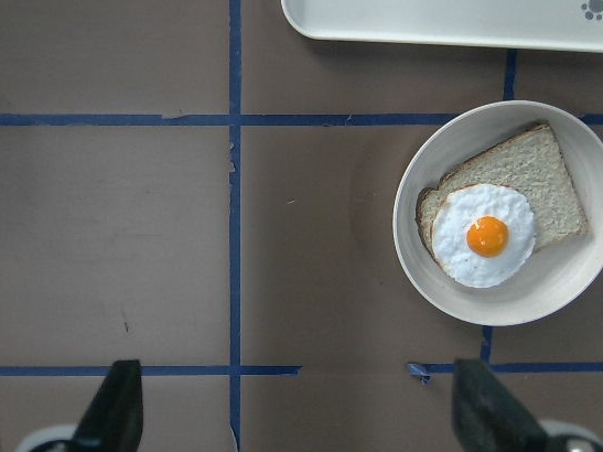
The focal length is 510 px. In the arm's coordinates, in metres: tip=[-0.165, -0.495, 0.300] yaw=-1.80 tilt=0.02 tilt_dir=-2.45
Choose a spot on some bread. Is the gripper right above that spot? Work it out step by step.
Bread: pixel (526, 162)
Where the gripper would land: (263, 210)
Offset right in the image ≈ 0.226 m
Offset up in the image ≈ 0.042 m
Image right, in the arm's axes = (cos(yaw), sin(yaw)) = (cos(-1.80), sin(-1.80)) = (-0.227, -0.974)
Image up, in the arm's axes = (-sin(yaw), cos(yaw)) = (0.974, -0.227)
Move = offset right × image right + offset up × image up = 0.226 × (-0.227, -0.974) + 0.042 × (0.974, -0.227) = (-0.010, -0.230) m
New position = tip + move = (-0.165, -0.495) + (-0.010, -0.230) = (-0.175, -0.725) m
Distance to move = √((-0.010)² + (-0.230)²) = 0.230 m
Lined up (within 0.02 m)? 0.230 ≥ 0.02, so no
